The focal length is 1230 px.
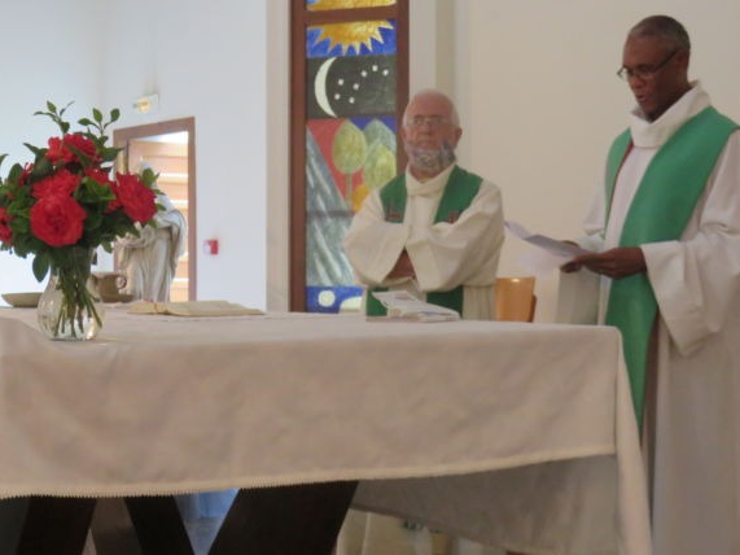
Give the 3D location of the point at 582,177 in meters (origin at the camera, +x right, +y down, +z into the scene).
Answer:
(1.05, -0.50, 6.09)

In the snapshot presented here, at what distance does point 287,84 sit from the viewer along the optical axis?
22.1 ft

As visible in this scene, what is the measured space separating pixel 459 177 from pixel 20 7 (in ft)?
26.3

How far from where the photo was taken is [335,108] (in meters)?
6.70

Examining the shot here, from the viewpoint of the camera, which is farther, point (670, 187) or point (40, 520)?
point (670, 187)

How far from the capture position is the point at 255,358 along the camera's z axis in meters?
2.14

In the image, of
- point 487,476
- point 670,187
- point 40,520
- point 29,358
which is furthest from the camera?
point 670,187

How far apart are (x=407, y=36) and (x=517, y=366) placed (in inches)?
170

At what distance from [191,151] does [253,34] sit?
3.89 feet

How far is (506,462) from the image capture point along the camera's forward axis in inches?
94.9

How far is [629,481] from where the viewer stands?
247cm

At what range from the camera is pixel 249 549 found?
2.56 meters

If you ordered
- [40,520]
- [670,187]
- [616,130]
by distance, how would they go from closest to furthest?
[40,520] → [670,187] → [616,130]

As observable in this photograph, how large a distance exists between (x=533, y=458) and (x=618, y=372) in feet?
0.89

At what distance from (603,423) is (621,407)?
54 millimetres

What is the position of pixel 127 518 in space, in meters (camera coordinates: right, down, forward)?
(-0.58, 0.57, 2.91)

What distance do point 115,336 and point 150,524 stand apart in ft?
2.24

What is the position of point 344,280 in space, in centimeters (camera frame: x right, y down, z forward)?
(-14, 2, 670)

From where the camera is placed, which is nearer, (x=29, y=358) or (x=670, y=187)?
(x=29, y=358)

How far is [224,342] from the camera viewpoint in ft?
6.95

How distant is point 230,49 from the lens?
32.6 ft

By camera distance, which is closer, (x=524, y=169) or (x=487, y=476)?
(x=487, y=476)

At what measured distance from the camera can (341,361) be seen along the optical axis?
2.24 metres
